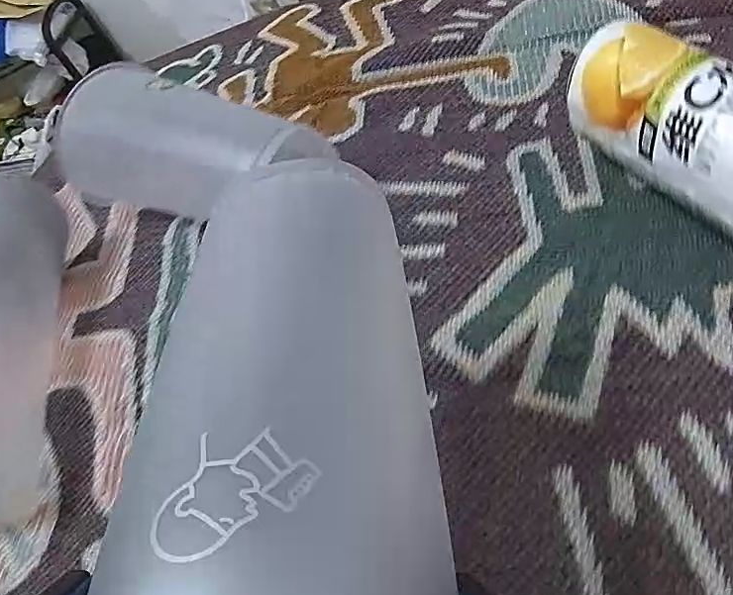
what is distance of the spot at pixel (252, 136) to the camera
Report lengths in centimeters. A rough figure will do. -> 32 centimeters
What's the depth of the frosted cup seen at (280, 447) in this frame (centimeters)? A rough figure will do. -> 12 centimeters
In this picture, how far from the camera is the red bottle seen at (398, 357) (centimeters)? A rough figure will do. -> I can't spot any red bottle.
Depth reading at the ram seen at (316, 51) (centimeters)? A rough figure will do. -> I can't spot any ram.
